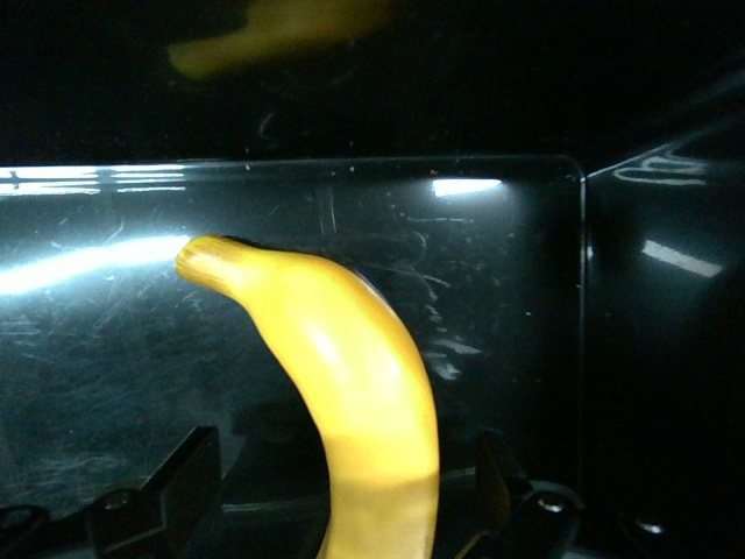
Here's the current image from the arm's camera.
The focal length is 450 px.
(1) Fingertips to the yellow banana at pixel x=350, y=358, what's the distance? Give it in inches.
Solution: 2.2in.
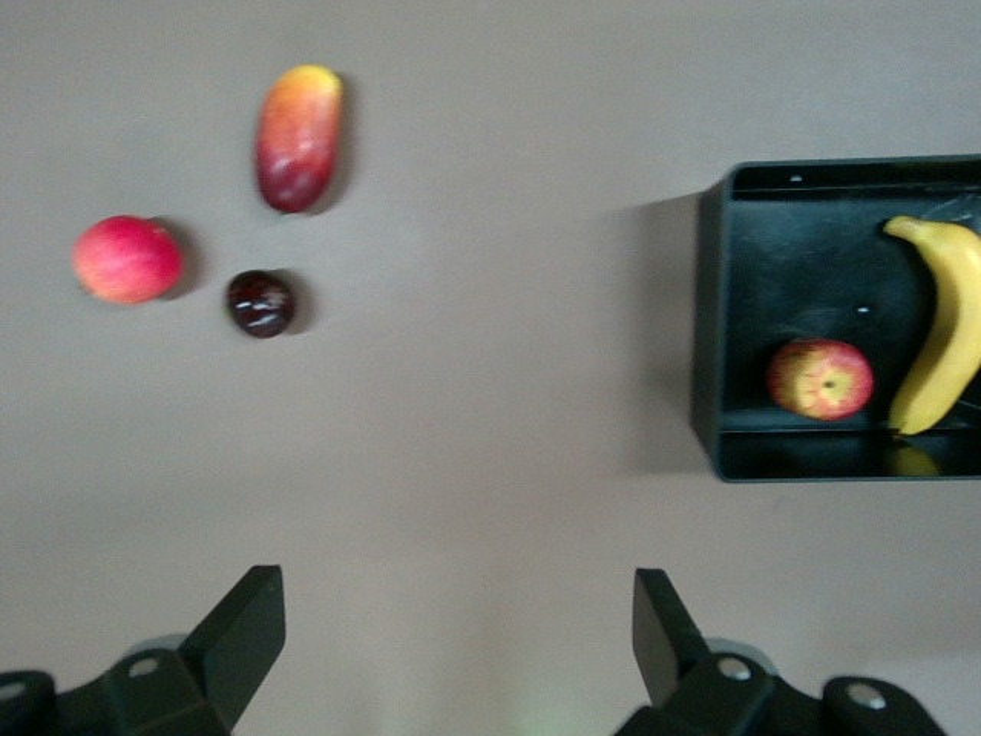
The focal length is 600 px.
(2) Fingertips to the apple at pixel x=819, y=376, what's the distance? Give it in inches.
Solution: 16.8in.
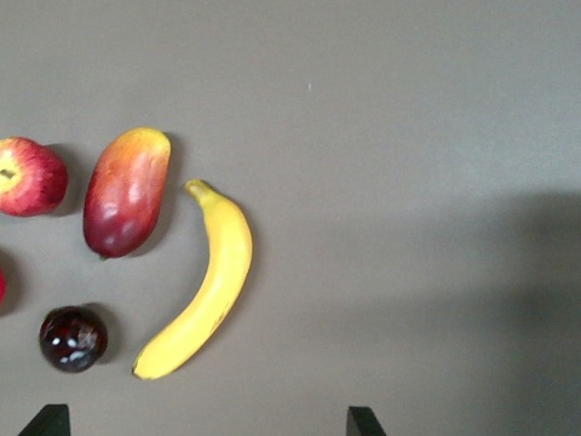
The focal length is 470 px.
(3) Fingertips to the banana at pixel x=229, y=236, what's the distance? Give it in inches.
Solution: 10.2in.
